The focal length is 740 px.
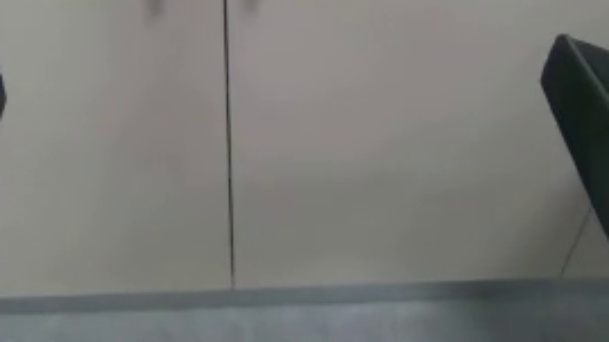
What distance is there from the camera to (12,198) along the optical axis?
771mm

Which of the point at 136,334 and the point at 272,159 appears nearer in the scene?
the point at 272,159

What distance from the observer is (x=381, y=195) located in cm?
82.8

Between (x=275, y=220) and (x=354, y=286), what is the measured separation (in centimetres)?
16.5

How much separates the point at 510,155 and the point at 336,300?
1.125ft

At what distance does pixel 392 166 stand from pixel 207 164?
195mm

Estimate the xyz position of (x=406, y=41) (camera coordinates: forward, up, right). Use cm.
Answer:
(67.5, 11.8, 9.0)

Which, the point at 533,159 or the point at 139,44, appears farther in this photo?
the point at 533,159

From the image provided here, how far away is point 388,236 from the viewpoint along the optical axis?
0.883 m

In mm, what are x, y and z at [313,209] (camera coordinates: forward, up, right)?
(834, -41, 7)

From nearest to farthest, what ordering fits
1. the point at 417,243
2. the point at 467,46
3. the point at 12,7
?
the point at 12,7, the point at 467,46, the point at 417,243

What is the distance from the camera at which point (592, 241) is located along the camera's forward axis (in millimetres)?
918

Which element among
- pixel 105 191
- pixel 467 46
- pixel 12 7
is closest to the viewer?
pixel 12 7

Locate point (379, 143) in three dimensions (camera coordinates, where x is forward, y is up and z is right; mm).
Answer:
(768, 29, 73)

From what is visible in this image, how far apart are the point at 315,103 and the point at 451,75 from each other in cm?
13.0

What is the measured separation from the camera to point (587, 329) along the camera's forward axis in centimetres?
103.4

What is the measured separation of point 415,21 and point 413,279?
0.392m

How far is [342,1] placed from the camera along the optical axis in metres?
0.635

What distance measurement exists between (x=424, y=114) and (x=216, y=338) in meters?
0.434

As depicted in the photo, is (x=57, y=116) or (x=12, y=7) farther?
(x=57, y=116)

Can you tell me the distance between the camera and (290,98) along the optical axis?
0.711 meters

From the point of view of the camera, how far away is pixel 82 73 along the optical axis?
66.0 cm

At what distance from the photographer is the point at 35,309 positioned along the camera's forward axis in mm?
983
